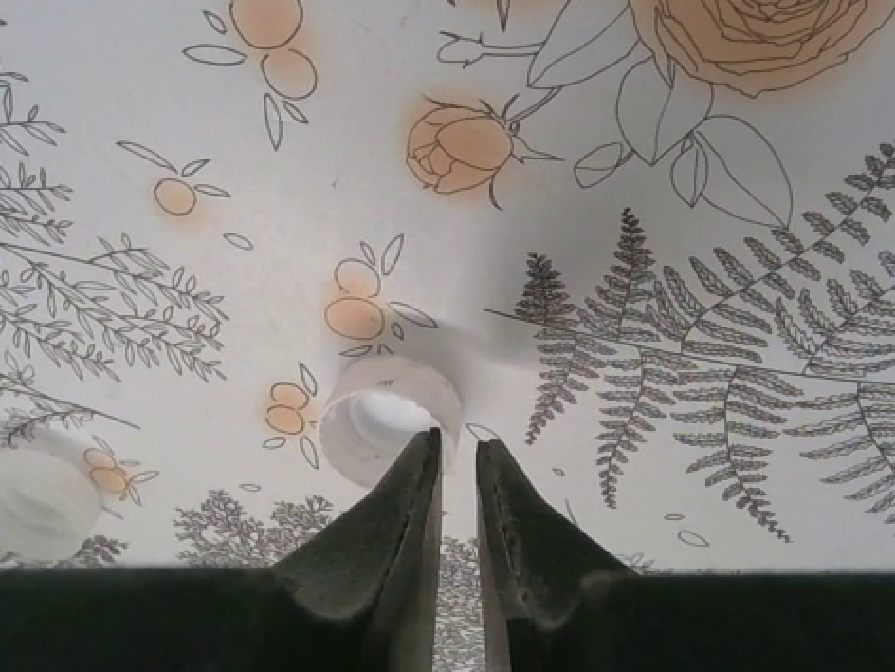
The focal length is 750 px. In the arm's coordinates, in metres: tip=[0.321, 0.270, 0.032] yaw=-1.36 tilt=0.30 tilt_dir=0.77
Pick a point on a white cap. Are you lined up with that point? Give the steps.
White cap: at (372, 428)
Spot straight below the gripper: (473, 387)
Gap right in the image ≈ -0.025 m
Gap up in the image ≈ -0.014 m
Image right, in the arm's axes = (cos(yaw), sin(yaw)) = (cos(-1.36), sin(-1.36)) = (0.209, -0.978)
Image up, in the arm's axes = (-sin(yaw), cos(yaw)) = (0.978, 0.209)
Move = gap right × image right + gap up × image up = -0.025 × (0.209, -0.978) + (-0.014) × (0.978, 0.209) = (-0.019, 0.022) m
Target = tip + move = (0.321, 0.270) + (-0.019, 0.022) = (0.302, 0.292) m
Length of the move = √((-0.019)² + 0.022²) = 0.029 m
Lined up (within 0.02 m)? 0.029 ≥ 0.02, so no
